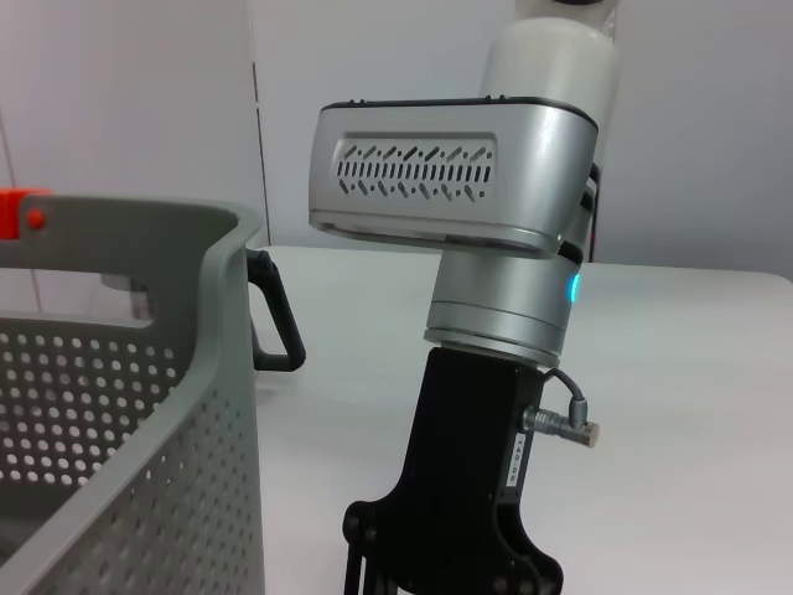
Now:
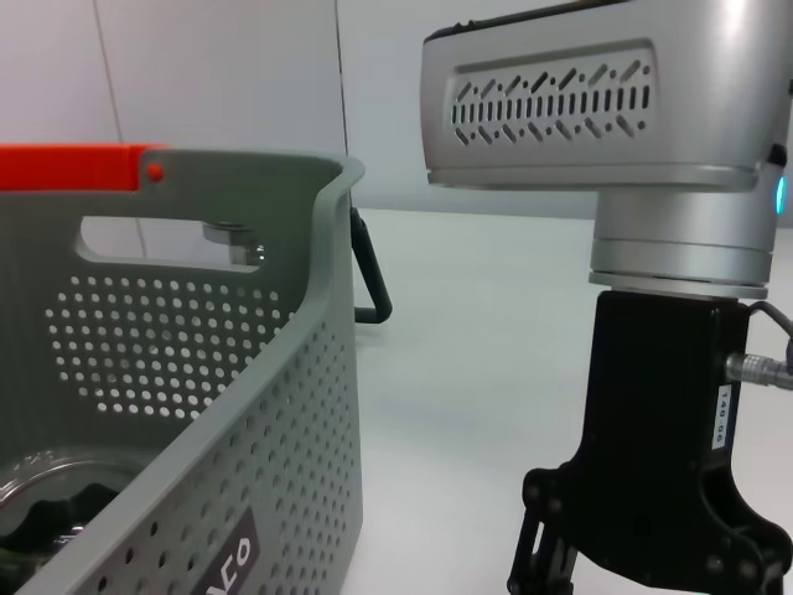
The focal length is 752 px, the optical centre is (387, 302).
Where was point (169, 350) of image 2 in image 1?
[53, 411]
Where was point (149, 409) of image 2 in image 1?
[33, 475]
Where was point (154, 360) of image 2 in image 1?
[37, 422]
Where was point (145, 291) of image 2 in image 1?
[26, 348]
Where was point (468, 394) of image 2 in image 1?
[383, 447]
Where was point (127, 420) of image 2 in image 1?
[8, 488]
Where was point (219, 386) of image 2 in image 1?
[110, 449]
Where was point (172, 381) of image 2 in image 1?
[57, 444]
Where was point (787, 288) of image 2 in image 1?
[696, 330]
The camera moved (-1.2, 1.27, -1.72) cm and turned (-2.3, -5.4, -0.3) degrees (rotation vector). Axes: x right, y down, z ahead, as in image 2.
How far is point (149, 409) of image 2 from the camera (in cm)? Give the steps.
Match in image 1: (33, 475)
Lens distortion: small
Corrected for the turn = (33, 475) rotated by (2.3, 5.4, 0.3) degrees = (118, 436)
Parallax in x = 118 - 149 = -31 px
Pixels from centre = 118 - 387 = -269 px
Depth = (focal length * move right - pixels from centre * move ahead) / parallax = (752 * (-1.2) - (-269) * (-1.72)) / (-31) = (-902.4 - 462.68) / (-31) = -1365.08 / (-31) = 44.0 cm
